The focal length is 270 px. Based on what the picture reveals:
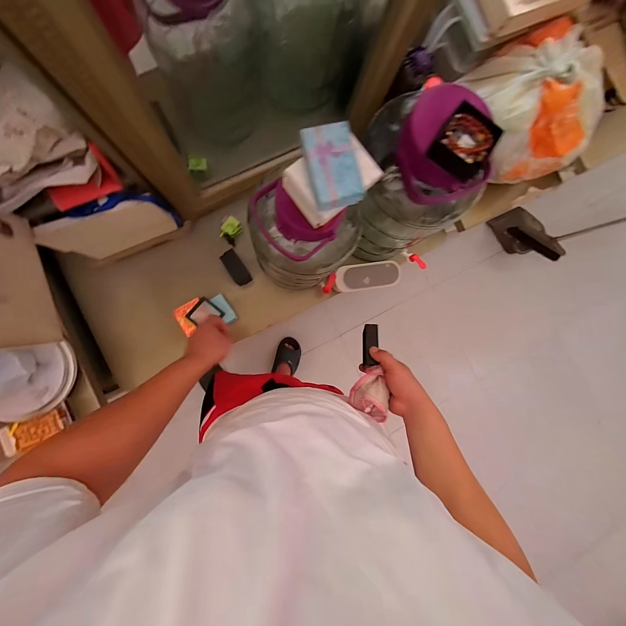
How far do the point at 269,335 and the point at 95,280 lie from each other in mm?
771

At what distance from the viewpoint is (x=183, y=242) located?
0.752 meters

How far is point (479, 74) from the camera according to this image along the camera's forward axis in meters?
0.586

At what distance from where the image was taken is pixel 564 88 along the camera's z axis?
21.00 inches

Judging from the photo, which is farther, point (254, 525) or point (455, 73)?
point (455, 73)

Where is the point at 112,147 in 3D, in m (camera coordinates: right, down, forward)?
(-0.297, -0.245, 0.399)

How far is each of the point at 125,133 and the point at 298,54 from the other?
591 millimetres

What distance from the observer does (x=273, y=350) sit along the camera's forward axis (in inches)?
53.89

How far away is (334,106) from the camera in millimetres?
783

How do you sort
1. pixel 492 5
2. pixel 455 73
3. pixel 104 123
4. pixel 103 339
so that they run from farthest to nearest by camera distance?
1. pixel 103 339
2. pixel 455 73
3. pixel 492 5
4. pixel 104 123

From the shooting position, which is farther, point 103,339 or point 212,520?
point 103,339

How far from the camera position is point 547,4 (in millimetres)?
492

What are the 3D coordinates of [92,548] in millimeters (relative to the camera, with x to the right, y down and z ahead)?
(-129, 137, 157)

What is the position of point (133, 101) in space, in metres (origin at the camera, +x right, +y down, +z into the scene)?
(-0.233, -0.275, 0.350)

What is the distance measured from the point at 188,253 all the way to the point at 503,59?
0.859 metres

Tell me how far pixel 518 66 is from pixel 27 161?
0.882 meters

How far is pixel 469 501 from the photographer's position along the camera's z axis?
0.359 meters

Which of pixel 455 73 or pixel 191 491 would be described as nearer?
pixel 191 491

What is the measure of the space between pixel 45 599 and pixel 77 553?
2.5cm

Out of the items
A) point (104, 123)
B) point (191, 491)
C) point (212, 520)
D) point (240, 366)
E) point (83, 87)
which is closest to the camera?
point (212, 520)

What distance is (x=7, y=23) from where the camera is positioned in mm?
235

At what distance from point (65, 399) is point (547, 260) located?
6.576ft

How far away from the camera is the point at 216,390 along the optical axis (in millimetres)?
629
